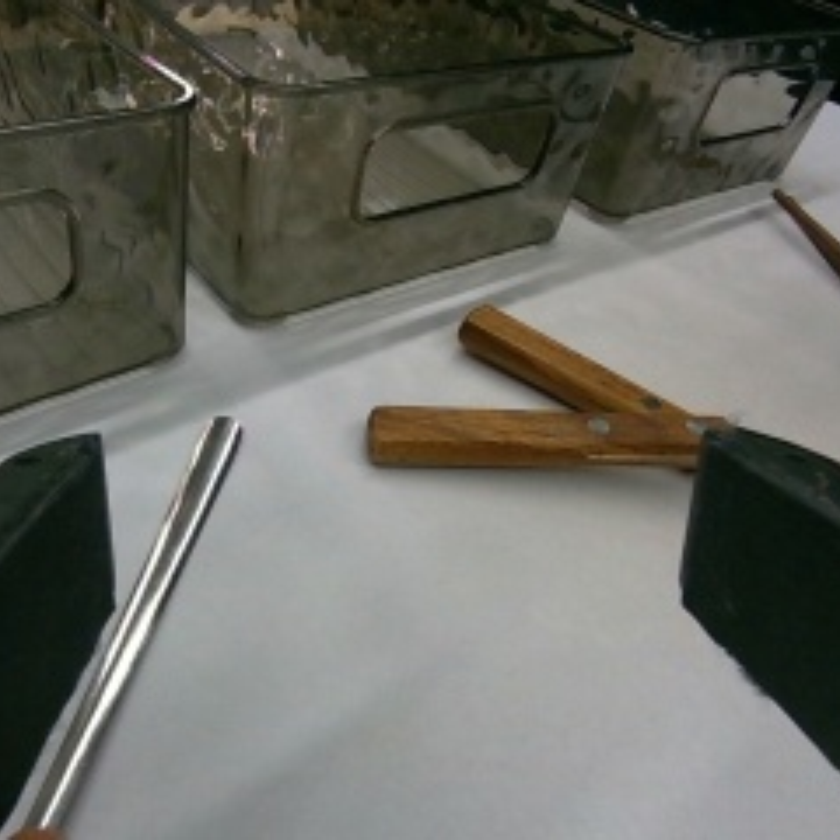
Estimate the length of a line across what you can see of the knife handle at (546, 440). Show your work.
True size ~ 1.5 cm
Edge pixels: (546, 465), (548, 409)
Size in the image = sqrt((548 - 546)**2 + (465 - 409)**2) = 56 px
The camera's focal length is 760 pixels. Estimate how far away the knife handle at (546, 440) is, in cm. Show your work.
Distance from the camera = focal length * true size / size in the image = 760 * 1.5 / 56 = 20.4 cm
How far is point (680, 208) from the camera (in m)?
0.356
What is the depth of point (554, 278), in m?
0.293
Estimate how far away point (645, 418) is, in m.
0.207
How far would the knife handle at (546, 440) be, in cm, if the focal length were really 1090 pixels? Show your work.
Distance from the camera = focal length * true size / size in the image = 1090 * 1.5 / 56 = 29.2 cm
